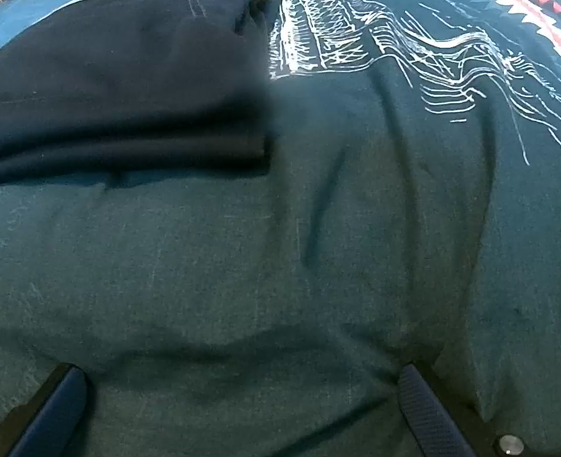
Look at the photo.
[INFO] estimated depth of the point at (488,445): 6.0 cm
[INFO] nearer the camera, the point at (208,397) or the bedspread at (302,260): The point at (208,397)
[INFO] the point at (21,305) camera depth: 10.0 cm
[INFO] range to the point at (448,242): 11.3 cm
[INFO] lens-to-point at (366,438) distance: 8.0 cm
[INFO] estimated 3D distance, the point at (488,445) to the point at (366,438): 3.3 cm
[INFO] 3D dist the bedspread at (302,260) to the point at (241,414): 5.0 cm
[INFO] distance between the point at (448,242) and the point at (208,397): 9.0 cm
